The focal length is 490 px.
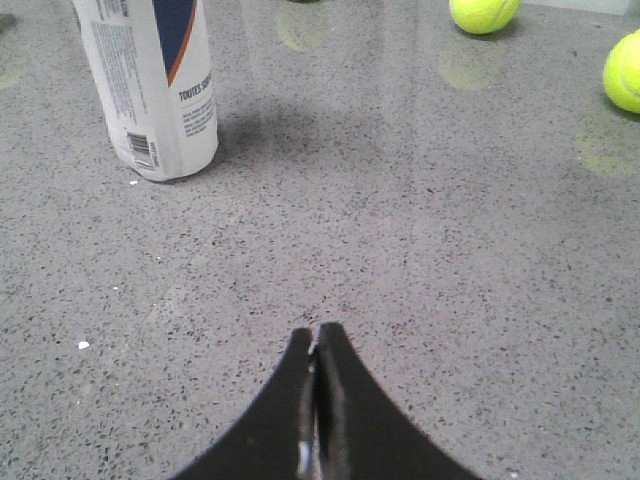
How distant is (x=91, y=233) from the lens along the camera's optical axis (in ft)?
1.044

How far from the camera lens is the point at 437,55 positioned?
481mm

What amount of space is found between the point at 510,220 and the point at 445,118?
12.1 cm

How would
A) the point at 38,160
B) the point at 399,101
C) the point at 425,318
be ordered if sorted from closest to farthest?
the point at 425,318 < the point at 38,160 < the point at 399,101

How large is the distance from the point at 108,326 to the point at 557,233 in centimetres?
27.2

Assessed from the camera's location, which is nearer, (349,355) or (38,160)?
(349,355)

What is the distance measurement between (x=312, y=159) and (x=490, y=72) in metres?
0.206

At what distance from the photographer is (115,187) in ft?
1.145

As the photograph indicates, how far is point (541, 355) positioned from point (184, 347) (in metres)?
0.184

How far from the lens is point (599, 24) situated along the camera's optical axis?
52.4 centimetres

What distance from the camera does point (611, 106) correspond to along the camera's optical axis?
413 millimetres

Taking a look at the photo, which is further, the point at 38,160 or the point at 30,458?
the point at 38,160

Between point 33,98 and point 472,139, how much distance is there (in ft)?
1.230

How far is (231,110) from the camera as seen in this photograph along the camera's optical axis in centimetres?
41.8

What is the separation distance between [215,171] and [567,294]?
0.797 ft

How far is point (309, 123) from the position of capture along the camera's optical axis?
15.84 inches

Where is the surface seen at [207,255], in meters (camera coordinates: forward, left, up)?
(0.304, 0.067, -0.017)

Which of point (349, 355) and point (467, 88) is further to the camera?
point (467, 88)

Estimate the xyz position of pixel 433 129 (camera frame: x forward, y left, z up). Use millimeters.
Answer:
(394, -93, 79)

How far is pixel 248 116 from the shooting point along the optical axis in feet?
1.347

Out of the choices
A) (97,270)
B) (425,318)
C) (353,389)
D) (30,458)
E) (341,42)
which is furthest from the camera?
(341,42)

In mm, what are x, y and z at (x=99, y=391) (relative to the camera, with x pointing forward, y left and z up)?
(243, 106, -80)

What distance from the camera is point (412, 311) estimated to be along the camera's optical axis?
0.272 meters
